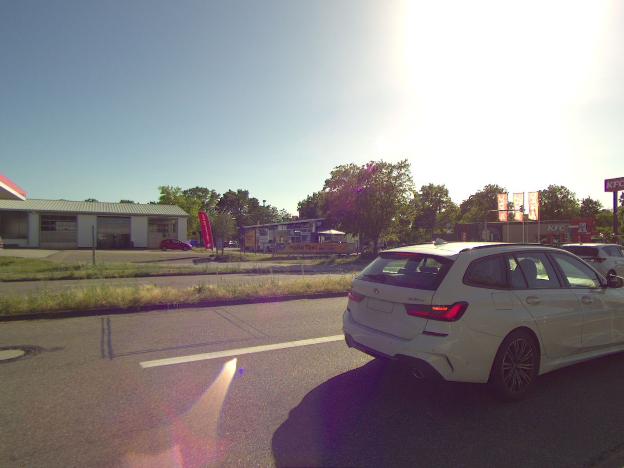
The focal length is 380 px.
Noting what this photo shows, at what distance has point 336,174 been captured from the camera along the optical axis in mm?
31674

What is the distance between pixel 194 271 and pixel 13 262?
9862 millimetres

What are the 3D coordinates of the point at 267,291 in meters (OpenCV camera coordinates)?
(-1.07, 1.33, 9.37)

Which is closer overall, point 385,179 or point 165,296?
point 165,296

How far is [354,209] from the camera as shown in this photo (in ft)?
107

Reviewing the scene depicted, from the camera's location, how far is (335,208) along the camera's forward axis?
101ft

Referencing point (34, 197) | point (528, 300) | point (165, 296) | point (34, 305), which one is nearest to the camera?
point (528, 300)

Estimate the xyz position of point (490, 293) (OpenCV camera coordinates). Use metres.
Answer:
(1.67, 0.53, 3.52)

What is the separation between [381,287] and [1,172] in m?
37.4

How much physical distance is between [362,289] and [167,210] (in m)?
55.7

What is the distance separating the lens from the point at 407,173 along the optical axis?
3268cm

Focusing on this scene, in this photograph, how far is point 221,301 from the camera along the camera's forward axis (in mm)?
8594

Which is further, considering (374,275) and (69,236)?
(69,236)

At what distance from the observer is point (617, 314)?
14.9 feet

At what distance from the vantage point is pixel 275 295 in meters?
9.21

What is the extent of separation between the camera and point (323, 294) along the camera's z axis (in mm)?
9836

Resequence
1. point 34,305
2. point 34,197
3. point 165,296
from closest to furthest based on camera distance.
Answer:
1. point 34,305
2. point 165,296
3. point 34,197

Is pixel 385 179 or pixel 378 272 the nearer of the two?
pixel 378 272

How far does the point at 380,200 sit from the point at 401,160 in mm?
3987

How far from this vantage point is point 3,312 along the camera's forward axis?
266 inches

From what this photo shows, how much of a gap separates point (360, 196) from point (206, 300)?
2872 centimetres

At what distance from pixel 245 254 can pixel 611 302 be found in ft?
94.4

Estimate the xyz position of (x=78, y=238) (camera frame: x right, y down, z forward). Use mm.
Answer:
(-29431, 511, 49432)
